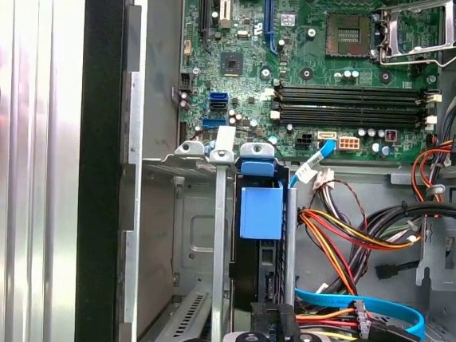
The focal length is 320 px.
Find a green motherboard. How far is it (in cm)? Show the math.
Position in the image: (312, 57)
Edges: (181, 76), (437, 82)
Size in pixels = √((437 − 181)² + (82 − 76)²) = 256 px
True size ≈ 24.3 cm
Depth = focal length × true size ÷ size in pixels = 320 × 24.3 ÷ 256 = 30.4 cm
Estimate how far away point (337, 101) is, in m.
0.292
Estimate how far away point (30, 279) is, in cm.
32.0
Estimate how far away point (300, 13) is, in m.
0.299
